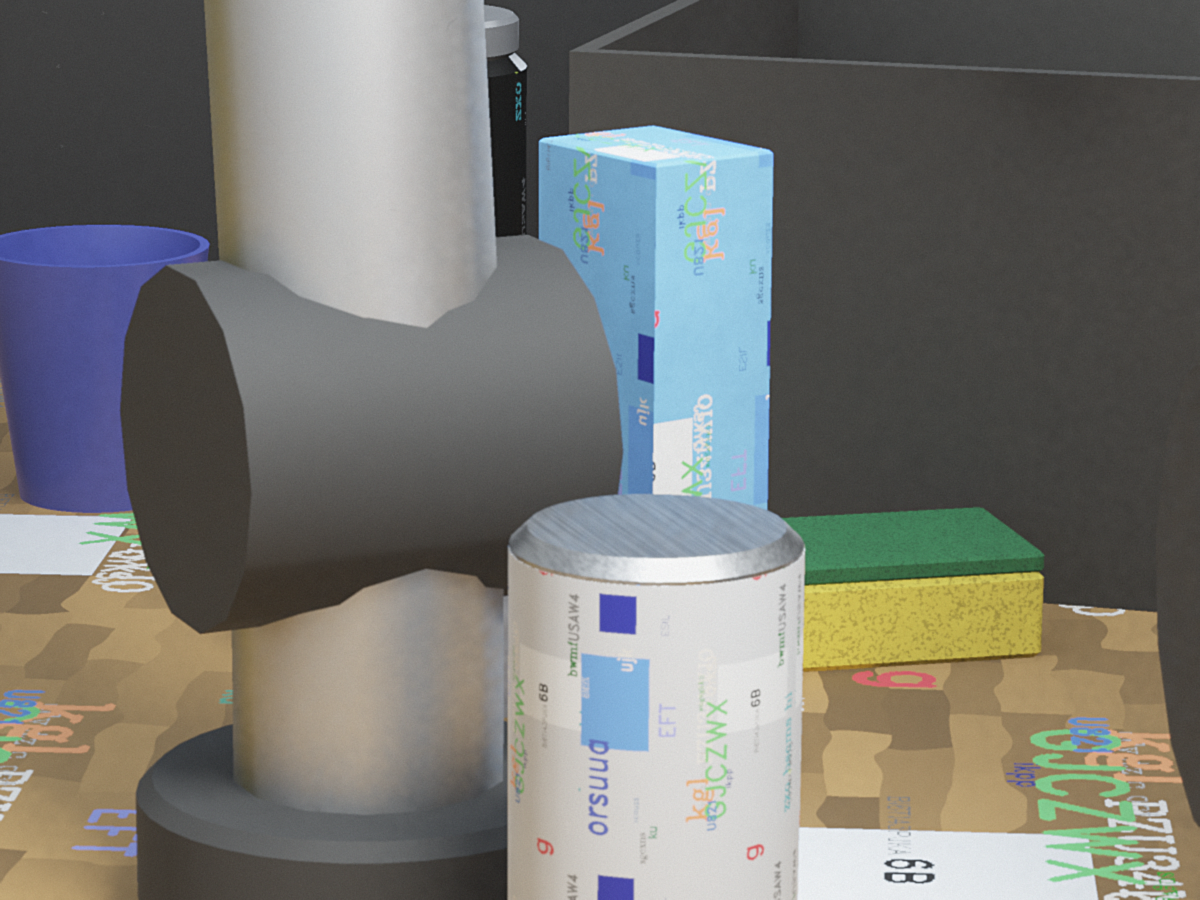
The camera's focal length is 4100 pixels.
Distance of the cup located at (74, 353) relative to the sponge located at (917, 589) in meters? Number only.
=> 0.33
camera to the spot at pixel (121, 320) longer than camera to the spot at pixel (533, 162)? Write 1 for yes and 0 for no.
=> 0
When you look at this photo, can you tell me which of the two, the spot at pixel (368, 795) or the cup located at (74, 353), is positioned farther away from the camera that took it?
=> cup located at (74, 353)
For my depth test, please say which of the spot at pixel (893, 768) and the spot at pixel (538, 447) is the farther object.
=> spot at pixel (893, 768)
Which is further off, the spot at pixel (519, 871) or the spot at pixel (1103, 331)?
=> spot at pixel (1103, 331)
Estimate how far from the lens the sponge located at (917, 589) is. Report lengths in meters. Number only.
=> 1.23
How far is the spot at pixel (1103, 331) away from the spot at pixel (893, 768) in meters? Number only.
=> 0.20
Using depth, how far is the spot at pixel (538, 447) from the spot at pixel (533, 162) in meters? Number only.
=> 0.88
